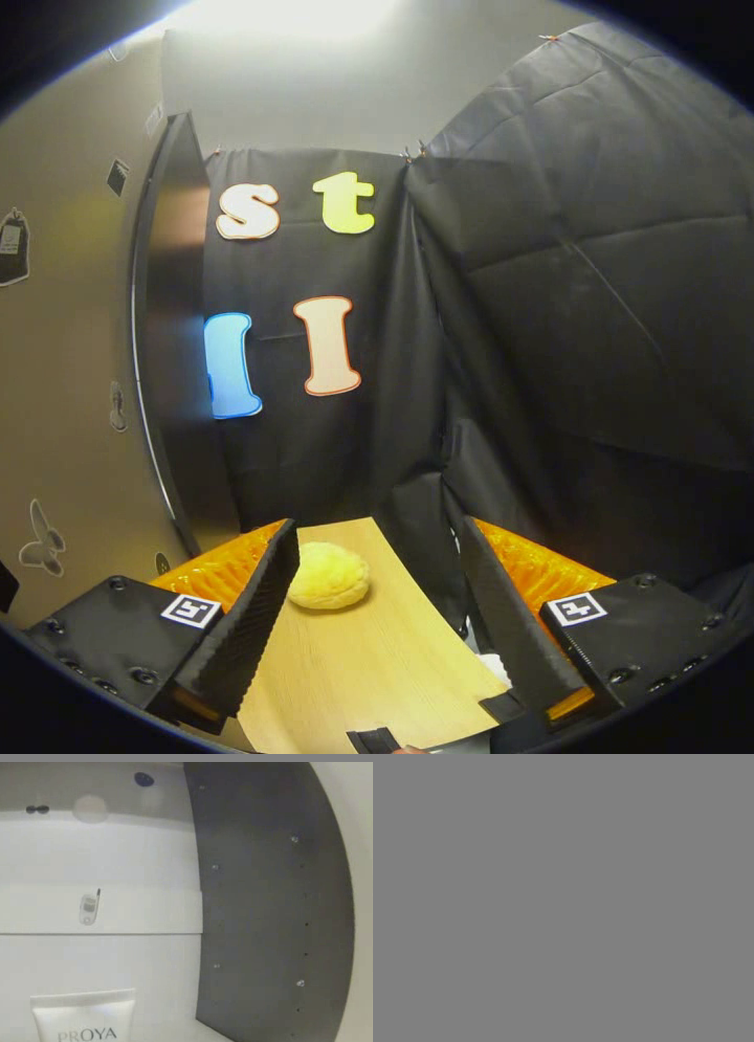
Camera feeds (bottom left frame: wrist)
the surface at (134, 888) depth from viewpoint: 42.5 centimeters
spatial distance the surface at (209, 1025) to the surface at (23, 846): 44.2 centimeters
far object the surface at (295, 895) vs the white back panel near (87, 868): the white back panel near (87, 868)
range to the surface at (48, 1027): 9.3 centimeters
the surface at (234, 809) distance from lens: 37.3 centimeters
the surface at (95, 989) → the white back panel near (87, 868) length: 21.5 centimeters
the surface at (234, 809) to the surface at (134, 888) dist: 21.3 centimeters
